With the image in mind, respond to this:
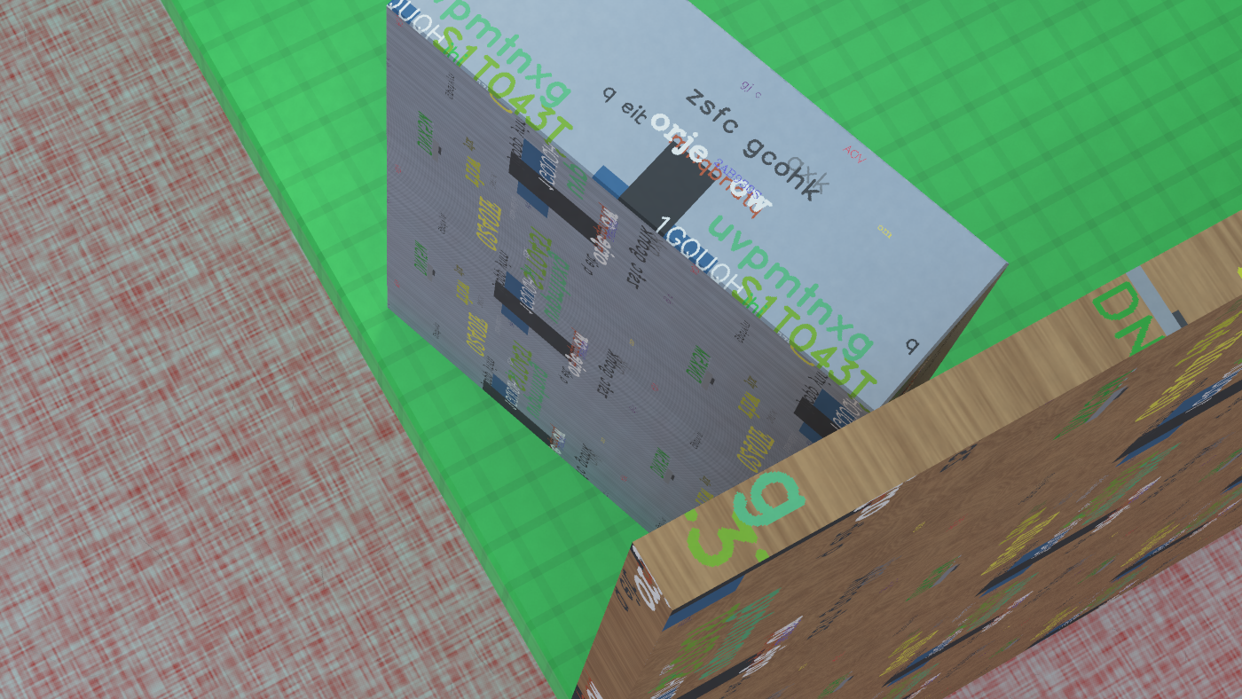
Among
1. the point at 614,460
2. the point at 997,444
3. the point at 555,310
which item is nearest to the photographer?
the point at 997,444

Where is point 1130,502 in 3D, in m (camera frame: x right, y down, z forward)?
(0.223, 0.067, 1.082)

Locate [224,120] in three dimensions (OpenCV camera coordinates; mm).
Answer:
(-295, -171, 1842)

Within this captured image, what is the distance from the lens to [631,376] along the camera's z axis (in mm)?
796

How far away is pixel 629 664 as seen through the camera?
0.706 metres

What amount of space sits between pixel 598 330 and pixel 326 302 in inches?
41.06

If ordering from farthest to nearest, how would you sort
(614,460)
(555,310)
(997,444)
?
(614,460), (555,310), (997,444)

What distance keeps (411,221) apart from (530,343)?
58 millimetres

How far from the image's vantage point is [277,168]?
95.6cm

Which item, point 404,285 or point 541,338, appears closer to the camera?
point 541,338

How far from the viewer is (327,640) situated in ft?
5.669

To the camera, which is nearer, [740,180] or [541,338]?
[740,180]

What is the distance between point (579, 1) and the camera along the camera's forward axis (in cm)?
70.1

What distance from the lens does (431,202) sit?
2.639ft

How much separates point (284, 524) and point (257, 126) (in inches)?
32.41

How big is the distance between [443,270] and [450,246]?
0.028 m

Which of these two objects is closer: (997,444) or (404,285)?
(997,444)

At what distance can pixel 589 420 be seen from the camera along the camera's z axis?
86.7 centimetres

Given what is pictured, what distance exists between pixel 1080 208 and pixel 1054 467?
217 mm

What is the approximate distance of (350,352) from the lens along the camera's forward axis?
179.5 centimetres

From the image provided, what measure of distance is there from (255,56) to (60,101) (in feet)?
2.985

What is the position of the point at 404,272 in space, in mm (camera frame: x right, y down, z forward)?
(-78, -28, 889)

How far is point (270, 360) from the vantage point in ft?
5.864
